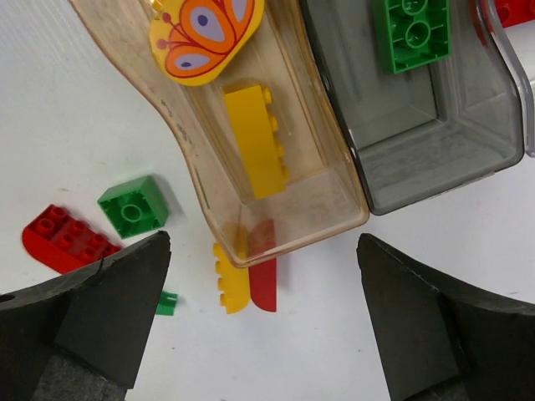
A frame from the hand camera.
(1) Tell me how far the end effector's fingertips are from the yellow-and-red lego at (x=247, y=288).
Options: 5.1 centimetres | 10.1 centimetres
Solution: 10.1 centimetres
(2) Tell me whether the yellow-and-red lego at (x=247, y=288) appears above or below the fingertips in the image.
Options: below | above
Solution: below
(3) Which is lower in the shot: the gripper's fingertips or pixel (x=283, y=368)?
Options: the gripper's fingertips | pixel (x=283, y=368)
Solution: pixel (x=283, y=368)
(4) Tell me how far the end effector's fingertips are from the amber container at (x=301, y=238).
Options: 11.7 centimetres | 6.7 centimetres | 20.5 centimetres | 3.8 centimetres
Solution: 3.8 centimetres
